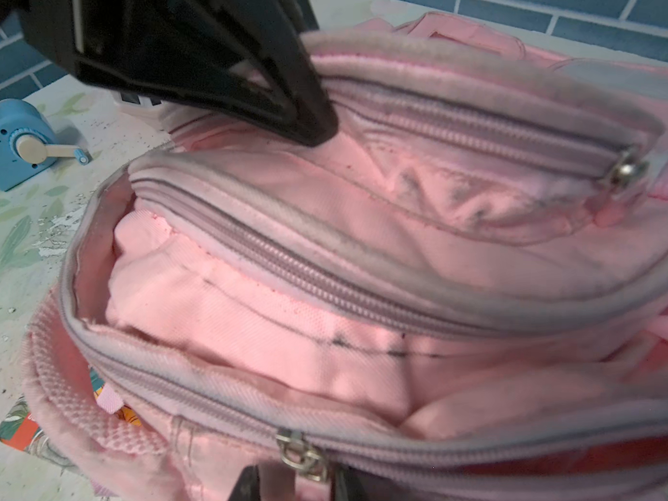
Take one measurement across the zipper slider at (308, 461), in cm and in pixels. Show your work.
Physical span ~ 1.7 cm
Edges: (276, 434), (328, 477)
Span in pixels = sqrt((328 - 276)**2 + (477 - 434)**2) = 67 px
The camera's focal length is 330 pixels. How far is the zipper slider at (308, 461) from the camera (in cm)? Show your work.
Depth = focal length * physical span / span in pixels = 330 * 1.7 / 67 = 8.4 cm
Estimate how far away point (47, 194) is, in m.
0.361
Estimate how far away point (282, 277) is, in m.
0.094
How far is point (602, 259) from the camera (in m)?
0.098
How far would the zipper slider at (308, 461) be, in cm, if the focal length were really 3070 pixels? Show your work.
Depth = focal length * physical span / span in pixels = 3070 * 1.7 / 67 = 77.9 cm
